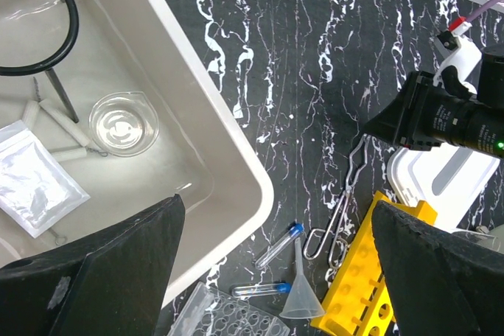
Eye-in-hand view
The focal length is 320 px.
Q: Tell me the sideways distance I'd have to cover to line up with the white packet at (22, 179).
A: left 239 mm
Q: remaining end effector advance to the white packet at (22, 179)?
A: 94 mm
